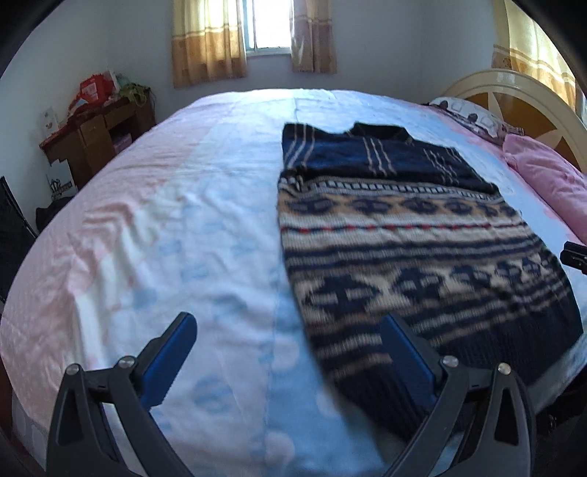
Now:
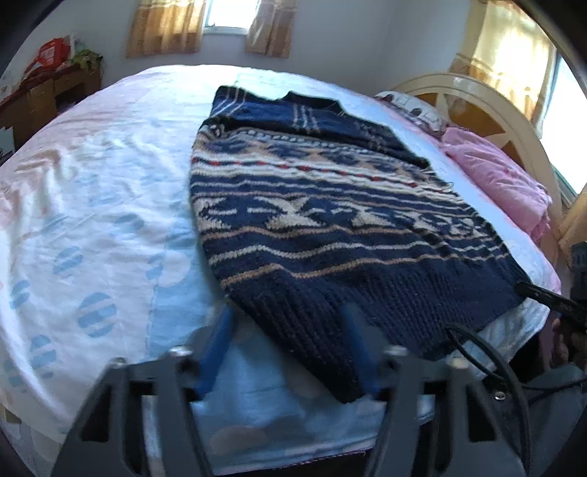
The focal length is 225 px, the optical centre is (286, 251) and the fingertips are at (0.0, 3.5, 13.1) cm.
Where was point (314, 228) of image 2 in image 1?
[407, 308]
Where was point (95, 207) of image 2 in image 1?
[189, 283]
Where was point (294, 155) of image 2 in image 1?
[377, 209]
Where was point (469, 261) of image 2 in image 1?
[535, 313]
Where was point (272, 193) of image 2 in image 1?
[366, 266]
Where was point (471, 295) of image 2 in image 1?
[533, 350]
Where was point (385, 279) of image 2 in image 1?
[462, 349]
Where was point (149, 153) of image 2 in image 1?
[231, 213]
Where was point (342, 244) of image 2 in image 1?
[430, 321]
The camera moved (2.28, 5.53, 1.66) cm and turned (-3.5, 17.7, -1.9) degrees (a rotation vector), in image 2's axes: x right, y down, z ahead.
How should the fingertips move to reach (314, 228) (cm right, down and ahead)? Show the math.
In image 1: (407, 308)
Lens distortion: too large to triangulate
Depth by eye ~ 16.8 cm
Right of the camera = (x - centre x) * depth / focal length = (314 - 286) * 16.8 / 225 = 2.1 cm
Down from the camera = (y - centre y) * depth / focal length = (228 - 251) * 16.8 / 225 = -1.7 cm
Offset = (right, down, depth) - fingertips = (2.1, -1.7, 16.8) - (0.0, 3.5, 13.1) = (2.1, -5.2, 3.7) cm
If I closed now, would that point be between the fingertips? no
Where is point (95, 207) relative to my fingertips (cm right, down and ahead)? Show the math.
In image 1: (189, 283)
Lens distortion: too large to triangulate
Depth by eye ~ 14.7 cm
Right of the camera ~ -17.5 cm
Down from the camera ~ -4.0 cm
Offset = (right, down, depth) - fingertips = (-17.5, -4.0, 14.7) - (0.0, 3.5, 13.1) = (-17.5, -7.5, 1.6) cm
If I closed now, would that point be between the fingertips? no
